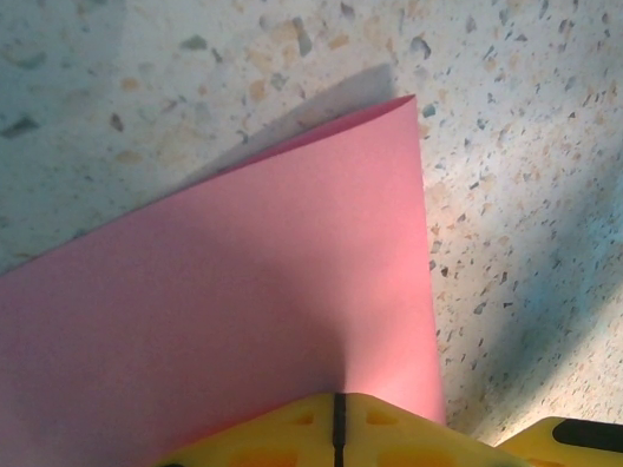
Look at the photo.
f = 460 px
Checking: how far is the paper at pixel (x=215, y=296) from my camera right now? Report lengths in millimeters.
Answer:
67
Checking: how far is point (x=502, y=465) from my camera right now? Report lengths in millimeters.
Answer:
60
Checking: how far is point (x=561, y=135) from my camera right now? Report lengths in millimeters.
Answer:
102
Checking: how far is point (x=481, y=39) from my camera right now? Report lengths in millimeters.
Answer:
79
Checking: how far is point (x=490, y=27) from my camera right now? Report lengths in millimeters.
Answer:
79
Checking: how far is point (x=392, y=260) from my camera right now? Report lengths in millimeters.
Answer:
84
